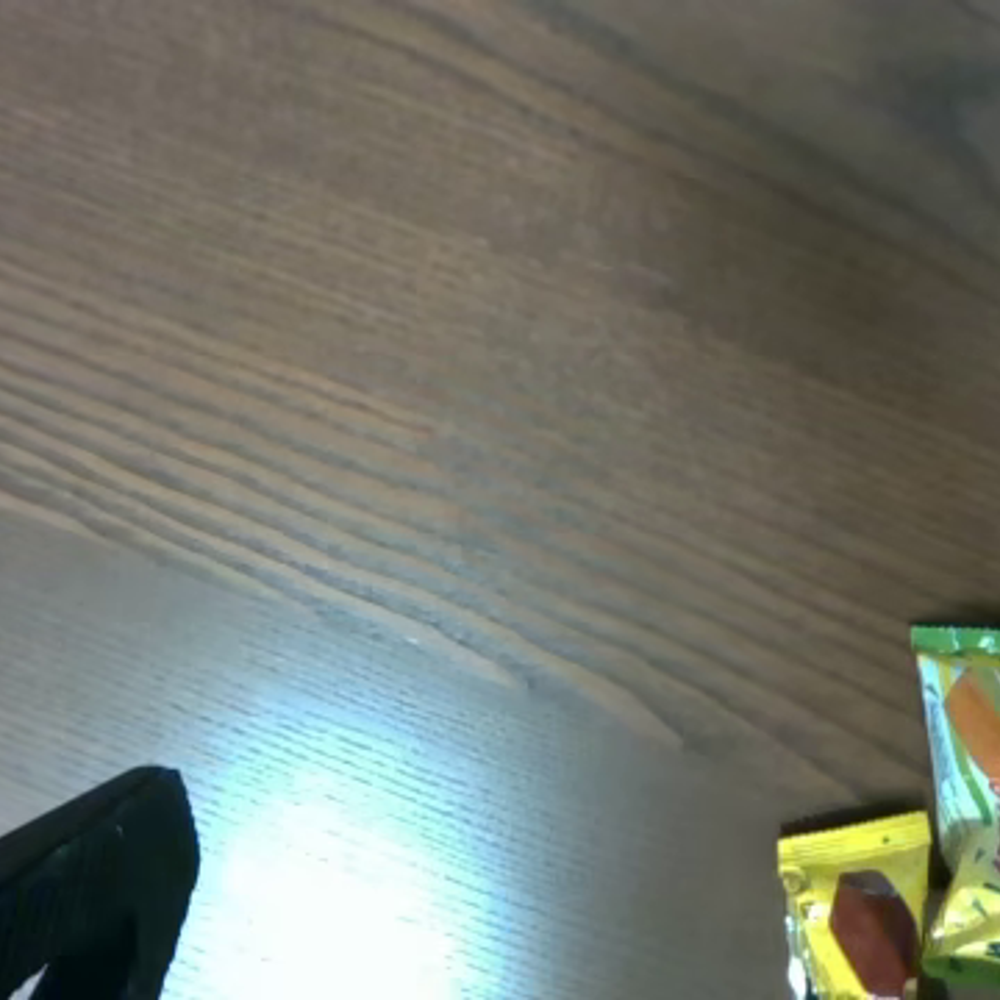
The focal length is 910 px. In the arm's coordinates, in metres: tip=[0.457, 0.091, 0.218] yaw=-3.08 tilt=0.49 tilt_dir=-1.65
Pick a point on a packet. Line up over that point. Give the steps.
Packet: at (851, 865)
Where the gripper would land: (549, 614)
Error right in the picture ≈ 0.106 m
Error up in the picture ≈ -0.087 m
Picture right, in the arm's axes = (cos(yaw), sin(yaw)) = (cos(-3.08), sin(-3.08)) = (-0.998, -0.062)
Picture up, in the arm's axes = (-sin(yaw), cos(yaw)) = (0.062, -0.998)
Move = error right · picture right + error up · picture up = 0.106 · (-0.998, -0.062) + (-0.087) · (0.062, -0.998) = (-0.111, 0.080) m
New position = tip + move = (0.457, 0.091) + (-0.111, 0.080) = (0.346, 0.171) m
Distance to move = √((-0.111)² + 0.080²) = 0.137 m
Lined up to begin with (within 0.02 m)? 0.137 ≥ 0.02, so no
